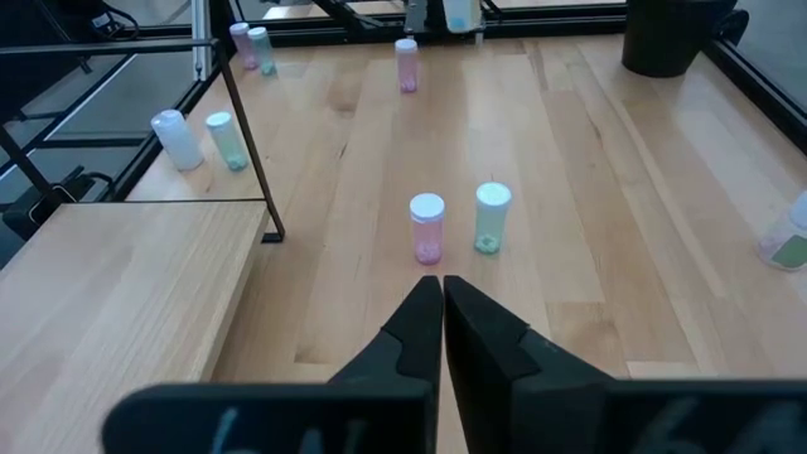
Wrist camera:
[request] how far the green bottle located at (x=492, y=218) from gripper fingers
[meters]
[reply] 0.225
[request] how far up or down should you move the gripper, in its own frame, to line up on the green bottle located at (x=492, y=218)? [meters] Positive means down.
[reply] 0.051
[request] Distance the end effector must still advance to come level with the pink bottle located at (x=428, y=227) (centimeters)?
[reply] 20.2
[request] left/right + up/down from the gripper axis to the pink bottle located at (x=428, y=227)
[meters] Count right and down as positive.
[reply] 0.008, 0.056
